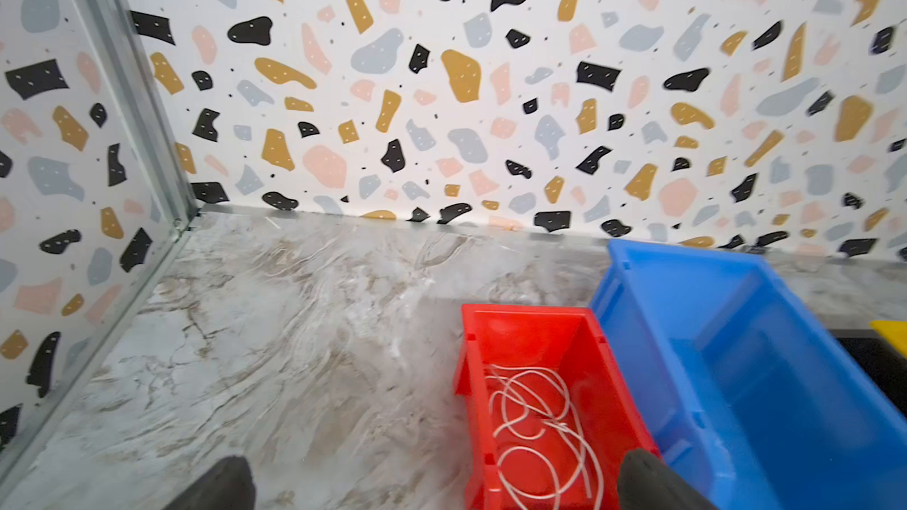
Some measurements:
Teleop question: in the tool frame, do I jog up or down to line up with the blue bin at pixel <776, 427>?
Move the gripper down.
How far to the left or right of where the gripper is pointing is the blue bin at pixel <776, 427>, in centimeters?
29.2 cm to the right, roughly.
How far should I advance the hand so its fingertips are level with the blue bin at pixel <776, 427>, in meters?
It's 0.165 m.
